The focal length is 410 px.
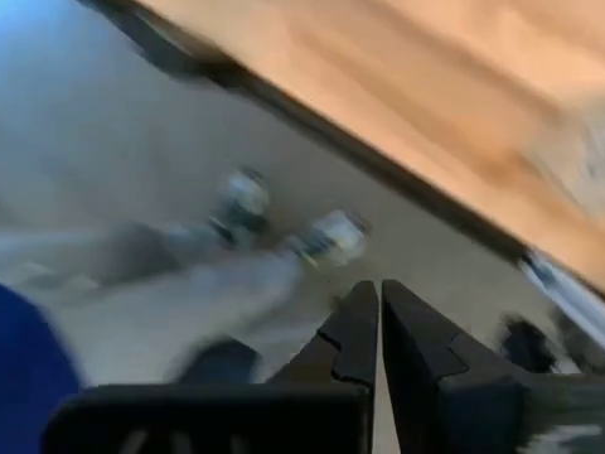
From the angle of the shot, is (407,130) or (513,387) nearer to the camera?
(513,387)

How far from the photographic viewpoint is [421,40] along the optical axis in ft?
0.966

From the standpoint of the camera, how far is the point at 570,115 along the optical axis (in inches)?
10.69

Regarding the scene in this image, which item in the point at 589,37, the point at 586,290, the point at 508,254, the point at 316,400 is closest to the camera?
the point at 316,400

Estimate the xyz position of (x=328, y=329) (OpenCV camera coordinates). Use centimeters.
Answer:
(0.5, 1.9, 7.5)

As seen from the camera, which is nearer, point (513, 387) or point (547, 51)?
point (513, 387)

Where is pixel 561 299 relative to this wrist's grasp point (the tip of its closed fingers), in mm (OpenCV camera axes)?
(171, 35, 178)

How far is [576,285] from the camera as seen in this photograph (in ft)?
0.924

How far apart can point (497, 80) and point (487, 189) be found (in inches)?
3.17

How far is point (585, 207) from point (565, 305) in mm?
74

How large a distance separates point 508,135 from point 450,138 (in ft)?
0.137

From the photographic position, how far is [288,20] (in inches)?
12.87

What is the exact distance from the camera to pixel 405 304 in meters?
0.086

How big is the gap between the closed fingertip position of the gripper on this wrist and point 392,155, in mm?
237

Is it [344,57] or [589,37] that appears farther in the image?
[344,57]

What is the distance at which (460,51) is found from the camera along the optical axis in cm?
28.7

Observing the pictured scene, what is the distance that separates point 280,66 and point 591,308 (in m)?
0.298

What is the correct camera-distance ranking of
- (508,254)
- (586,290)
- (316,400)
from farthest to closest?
(508,254), (586,290), (316,400)

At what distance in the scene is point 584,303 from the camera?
0.270 m

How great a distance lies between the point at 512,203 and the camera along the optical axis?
30.2cm

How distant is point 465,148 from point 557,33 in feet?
0.313

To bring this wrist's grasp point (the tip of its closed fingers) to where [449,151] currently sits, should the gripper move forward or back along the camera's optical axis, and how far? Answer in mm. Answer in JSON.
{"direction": "forward", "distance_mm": 201}

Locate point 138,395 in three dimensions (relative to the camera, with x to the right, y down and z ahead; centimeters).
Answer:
(-1.4, 1.4, 3.6)

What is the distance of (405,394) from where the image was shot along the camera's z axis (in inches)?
2.95

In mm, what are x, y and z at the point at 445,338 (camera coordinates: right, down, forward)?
(25, 20, 70)

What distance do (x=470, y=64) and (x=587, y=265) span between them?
0.176 metres

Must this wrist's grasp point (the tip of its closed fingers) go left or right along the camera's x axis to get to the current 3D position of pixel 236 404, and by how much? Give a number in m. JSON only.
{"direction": "left", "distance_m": 0.026}
